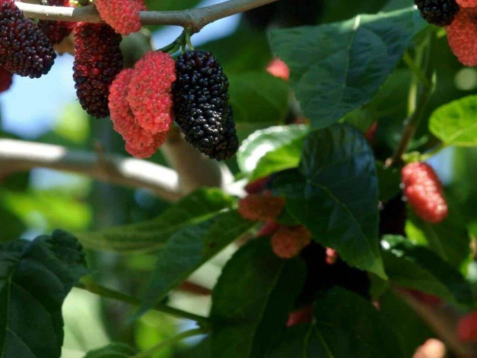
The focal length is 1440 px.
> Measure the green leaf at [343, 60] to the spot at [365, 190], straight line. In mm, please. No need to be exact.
37
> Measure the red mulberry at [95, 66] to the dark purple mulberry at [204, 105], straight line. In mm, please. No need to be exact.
28
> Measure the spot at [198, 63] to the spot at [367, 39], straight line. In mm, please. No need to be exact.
92
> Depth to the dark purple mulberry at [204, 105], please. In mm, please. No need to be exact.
321
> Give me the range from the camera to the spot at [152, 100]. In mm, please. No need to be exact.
317
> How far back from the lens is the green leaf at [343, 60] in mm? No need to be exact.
392
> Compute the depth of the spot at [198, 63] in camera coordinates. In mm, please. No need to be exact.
325
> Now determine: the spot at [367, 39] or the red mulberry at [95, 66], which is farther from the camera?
spot at [367, 39]
